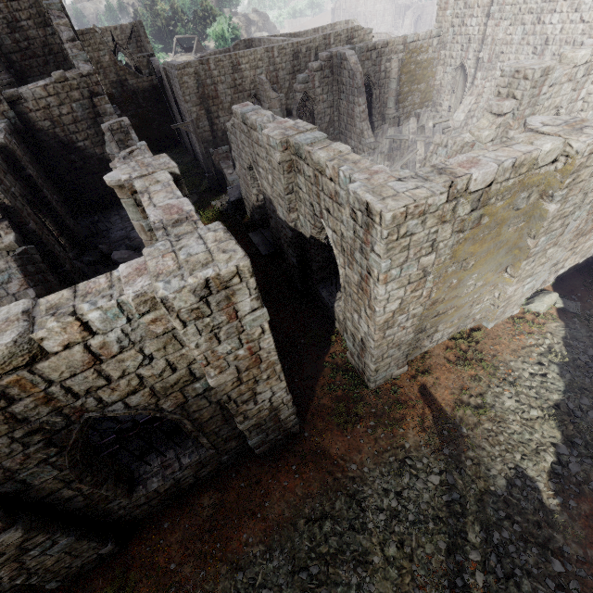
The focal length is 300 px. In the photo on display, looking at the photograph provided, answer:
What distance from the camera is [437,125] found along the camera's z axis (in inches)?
770

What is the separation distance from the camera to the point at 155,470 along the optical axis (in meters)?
6.91

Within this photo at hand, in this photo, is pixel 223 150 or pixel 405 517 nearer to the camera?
pixel 405 517

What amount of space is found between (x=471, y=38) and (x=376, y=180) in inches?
1007

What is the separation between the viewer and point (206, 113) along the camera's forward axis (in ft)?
74.3

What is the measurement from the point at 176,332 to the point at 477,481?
7.68 meters

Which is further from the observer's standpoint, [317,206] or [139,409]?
[317,206]

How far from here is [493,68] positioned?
20.8 meters

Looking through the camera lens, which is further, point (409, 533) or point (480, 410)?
point (480, 410)

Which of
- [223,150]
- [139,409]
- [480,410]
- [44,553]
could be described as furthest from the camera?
[223,150]

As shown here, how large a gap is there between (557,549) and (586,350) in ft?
18.8

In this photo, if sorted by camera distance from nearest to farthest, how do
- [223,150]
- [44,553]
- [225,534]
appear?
[44,553] < [225,534] < [223,150]

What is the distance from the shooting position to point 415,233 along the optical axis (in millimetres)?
5547

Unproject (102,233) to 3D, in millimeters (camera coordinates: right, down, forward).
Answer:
(-11846, -3873, 18094)

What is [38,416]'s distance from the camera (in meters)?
4.27

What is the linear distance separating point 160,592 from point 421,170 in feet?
34.7

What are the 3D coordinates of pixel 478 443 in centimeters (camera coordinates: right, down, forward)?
(469, 378, 764)

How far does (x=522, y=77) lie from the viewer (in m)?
11.0

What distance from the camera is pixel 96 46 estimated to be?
1080 inches

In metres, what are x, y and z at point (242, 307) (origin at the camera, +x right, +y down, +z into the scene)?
(-0.83, 0.16, 4.55)

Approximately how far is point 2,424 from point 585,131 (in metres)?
11.6

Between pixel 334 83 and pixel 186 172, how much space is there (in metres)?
14.0

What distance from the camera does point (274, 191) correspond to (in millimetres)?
10414
